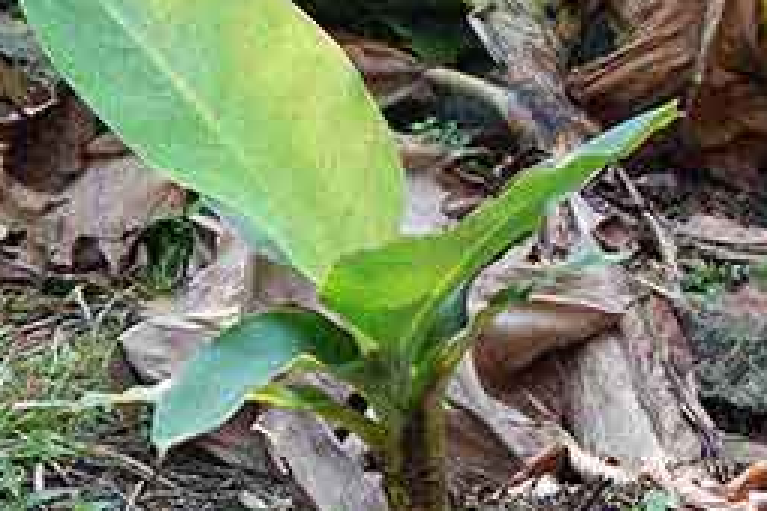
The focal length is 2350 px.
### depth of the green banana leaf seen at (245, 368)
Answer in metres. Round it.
The camera sees the green banana leaf seen at (245, 368) at a depth of 1.5 m.

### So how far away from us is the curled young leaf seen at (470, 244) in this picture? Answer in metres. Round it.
Along the camera's viewing axis, the curled young leaf seen at (470, 244) is 1.5 m out.

